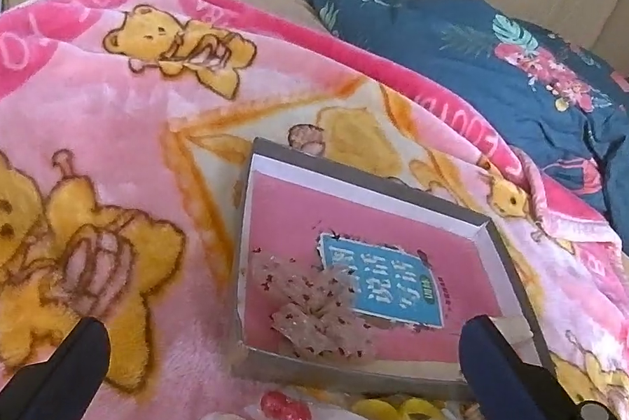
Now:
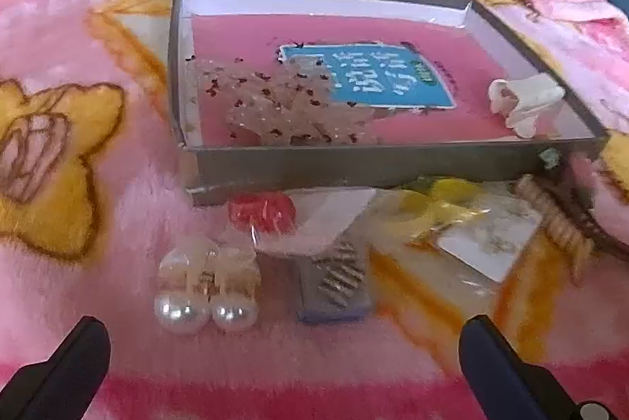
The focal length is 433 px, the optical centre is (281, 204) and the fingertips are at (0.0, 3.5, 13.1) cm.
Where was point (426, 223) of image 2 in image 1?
out of view
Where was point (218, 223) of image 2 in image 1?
[244, 396]
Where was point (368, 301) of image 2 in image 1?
out of view
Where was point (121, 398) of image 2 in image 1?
out of view
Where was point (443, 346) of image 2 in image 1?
out of view
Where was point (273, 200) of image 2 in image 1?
[296, 406]
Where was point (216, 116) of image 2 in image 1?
[266, 314]
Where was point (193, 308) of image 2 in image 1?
out of view
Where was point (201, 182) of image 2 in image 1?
[242, 365]
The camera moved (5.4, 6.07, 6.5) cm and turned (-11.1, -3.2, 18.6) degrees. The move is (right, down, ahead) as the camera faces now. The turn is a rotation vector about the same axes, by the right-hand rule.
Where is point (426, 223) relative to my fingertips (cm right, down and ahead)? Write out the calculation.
In image 1: out of view, so can't triangulate
Depth by eye: about 20.8 cm
Right of the camera: about 7.3 cm
Down from the camera: about 0.9 cm
From the fingertips = (right, down, depth) - fingertips = (7.3, 0.9, 20.8) - (0.0, 3.5, 13.1) = (7.3, -2.6, 7.7) cm
Between the fingers? no
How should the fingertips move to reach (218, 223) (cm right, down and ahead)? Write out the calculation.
In image 1: (244, 396)
Lens distortion: significant, but it mostly cancels in the depth
With the camera's turn undone = (244, 396) rotated by (11.1, 3.2, -18.6) degrees = (316, 302)
Disparity in x = 316 - 218 = 98 px
Pixels from centre = 316 - 281 = 35 px
Depth = (focal length * move right - pixels from centre * move ahead) / disparity = (433 * 5.4 - 35 * 6.5) / 98 = (2338.2 - 227.5) / 98 = 2110.7 / 98 = 21.5 cm
Right of the camera = (x - centre x) * depth / focal length = (218 - 281) * 21.5 / 433 = -3.1 cm
Down from the camera = (y - centre y) * depth / focal length = (223 - 204) * 21.5 / 433 = 0.9 cm
From the fingertips = (right, down, depth) - fingertips = (-3.1, 0.9, 21.5) - (0.0, 3.5, 13.1) = (-3.1, -2.6, 8.4) cm
Between the fingers? no
